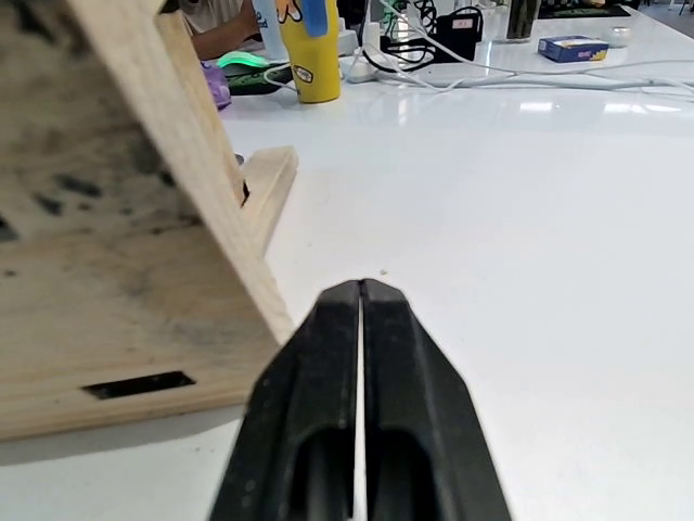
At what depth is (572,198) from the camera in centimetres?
23.6

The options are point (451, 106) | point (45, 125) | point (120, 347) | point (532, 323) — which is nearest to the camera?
point (45, 125)

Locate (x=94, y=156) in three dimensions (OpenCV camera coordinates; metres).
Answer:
(-0.054, -0.025, 0.069)

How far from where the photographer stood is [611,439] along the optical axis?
0.120 m

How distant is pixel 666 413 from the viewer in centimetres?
12.4

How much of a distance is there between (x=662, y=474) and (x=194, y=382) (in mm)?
170

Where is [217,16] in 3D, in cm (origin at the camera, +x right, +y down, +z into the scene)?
(-45.9, -89.8, 113.1)

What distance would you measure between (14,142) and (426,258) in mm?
180

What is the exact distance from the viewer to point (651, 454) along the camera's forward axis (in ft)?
0.377

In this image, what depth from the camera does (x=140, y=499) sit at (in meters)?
0.122

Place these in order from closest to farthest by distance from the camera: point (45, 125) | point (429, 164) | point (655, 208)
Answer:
point (45, 125)
point (655, 208)
point (429, 164)

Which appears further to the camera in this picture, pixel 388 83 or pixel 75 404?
pixel 388 83

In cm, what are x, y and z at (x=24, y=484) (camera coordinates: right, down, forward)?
(-13.1, 8.3, 12.8)

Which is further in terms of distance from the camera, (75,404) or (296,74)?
(296,74)

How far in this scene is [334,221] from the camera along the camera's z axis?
0.245 m

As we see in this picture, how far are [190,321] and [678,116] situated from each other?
48.3 centimetres

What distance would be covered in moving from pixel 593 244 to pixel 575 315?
0.205ft

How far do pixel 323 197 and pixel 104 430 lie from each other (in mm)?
205

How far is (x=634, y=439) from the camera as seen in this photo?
0.391 ft

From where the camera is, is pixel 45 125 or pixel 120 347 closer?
pixel 45 125

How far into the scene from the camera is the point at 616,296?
0.549ft

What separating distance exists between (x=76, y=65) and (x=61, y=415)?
0.441 feet

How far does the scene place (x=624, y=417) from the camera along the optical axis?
125 millimetres
